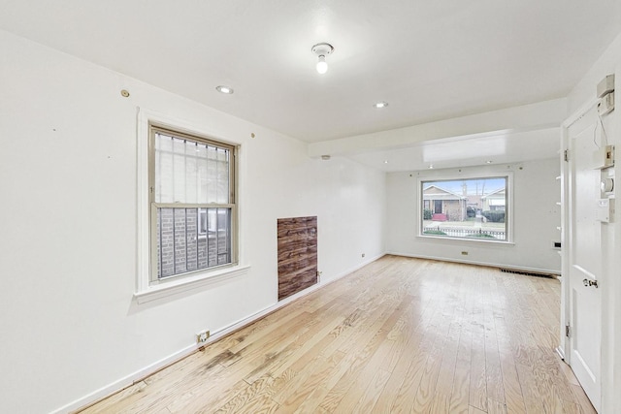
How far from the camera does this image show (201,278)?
7.96 ft

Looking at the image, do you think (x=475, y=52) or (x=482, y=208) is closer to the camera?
(x=475, y=52)

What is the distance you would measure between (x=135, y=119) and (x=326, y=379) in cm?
266

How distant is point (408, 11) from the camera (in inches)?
48.6

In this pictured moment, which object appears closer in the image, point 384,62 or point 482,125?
point 384,62

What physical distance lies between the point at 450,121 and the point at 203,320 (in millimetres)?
3421

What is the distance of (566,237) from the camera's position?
2.19m

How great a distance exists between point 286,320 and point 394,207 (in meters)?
5.07

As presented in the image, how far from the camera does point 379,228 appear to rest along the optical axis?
6.79 meters

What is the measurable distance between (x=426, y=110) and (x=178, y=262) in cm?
292

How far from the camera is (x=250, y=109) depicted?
254 centimetres

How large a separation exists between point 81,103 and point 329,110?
202cm

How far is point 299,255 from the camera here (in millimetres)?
3781

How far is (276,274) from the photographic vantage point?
11.1 ft

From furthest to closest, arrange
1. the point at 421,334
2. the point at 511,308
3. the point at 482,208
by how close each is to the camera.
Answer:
the point at 482,208
the point at 511,308
the point at 421,334

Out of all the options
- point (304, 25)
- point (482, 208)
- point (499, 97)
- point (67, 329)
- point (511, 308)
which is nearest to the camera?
point (304, 25)

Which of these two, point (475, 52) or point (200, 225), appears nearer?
point (475, 52)

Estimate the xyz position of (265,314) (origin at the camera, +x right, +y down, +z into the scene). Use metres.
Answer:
(-0.59, 1.41, 3.16)

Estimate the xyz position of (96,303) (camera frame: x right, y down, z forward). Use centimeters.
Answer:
(-157, 71, 178)

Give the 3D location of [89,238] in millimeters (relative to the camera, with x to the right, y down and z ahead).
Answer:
(-1595, 231, 1748)

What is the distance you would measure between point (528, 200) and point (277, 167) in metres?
5.63

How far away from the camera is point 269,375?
6.75 feet

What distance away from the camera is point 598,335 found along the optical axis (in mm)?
1667
